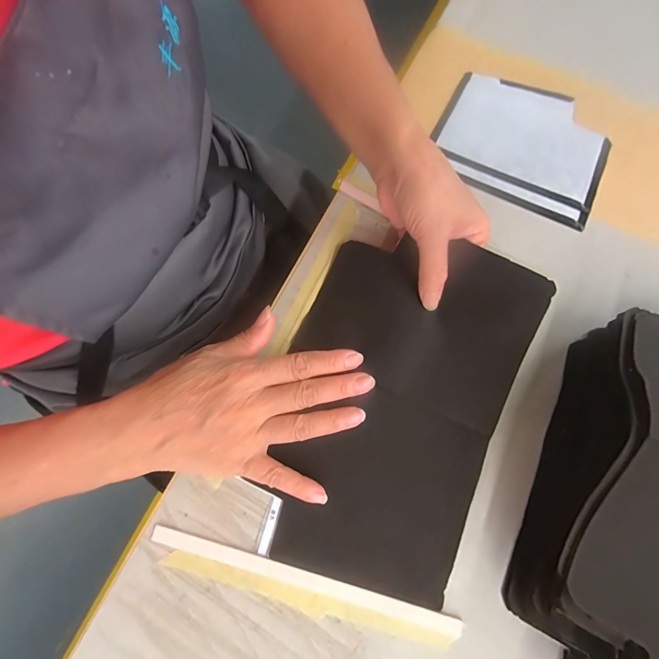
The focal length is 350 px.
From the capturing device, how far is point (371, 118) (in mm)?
263

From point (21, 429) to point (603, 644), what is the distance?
15.04 inches

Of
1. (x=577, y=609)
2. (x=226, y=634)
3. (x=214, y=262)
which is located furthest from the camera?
(x=214, y=262)

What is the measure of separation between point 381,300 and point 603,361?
17.0 centimetres

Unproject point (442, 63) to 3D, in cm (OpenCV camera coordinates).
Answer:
(13.6, -32.0, 42.3)

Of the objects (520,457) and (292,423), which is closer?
(292,423)

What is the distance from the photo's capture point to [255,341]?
0.266m

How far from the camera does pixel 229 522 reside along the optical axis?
0.834 feet

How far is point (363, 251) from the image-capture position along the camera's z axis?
312 mm

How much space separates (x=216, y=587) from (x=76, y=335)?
195 mm

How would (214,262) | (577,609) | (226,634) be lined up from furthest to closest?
(214,262), (226,634), (577,609)

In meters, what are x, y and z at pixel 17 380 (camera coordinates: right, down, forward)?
(-0.305, 0.050, 0.343)

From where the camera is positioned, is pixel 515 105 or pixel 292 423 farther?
pixel 515 105

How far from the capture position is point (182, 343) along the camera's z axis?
364 mm

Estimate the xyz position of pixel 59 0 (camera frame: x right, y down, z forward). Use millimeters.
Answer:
(-114, -139, 149)

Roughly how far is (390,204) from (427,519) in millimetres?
242

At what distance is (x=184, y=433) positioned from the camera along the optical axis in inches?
9.08

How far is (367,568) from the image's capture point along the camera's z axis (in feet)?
0.809

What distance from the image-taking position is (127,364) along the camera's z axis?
33.9 cm

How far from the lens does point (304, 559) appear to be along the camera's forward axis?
0.246 meters

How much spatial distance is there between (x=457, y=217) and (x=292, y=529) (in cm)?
25.7

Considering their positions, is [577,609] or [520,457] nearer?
[577,609]

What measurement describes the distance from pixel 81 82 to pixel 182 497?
0.844 ft
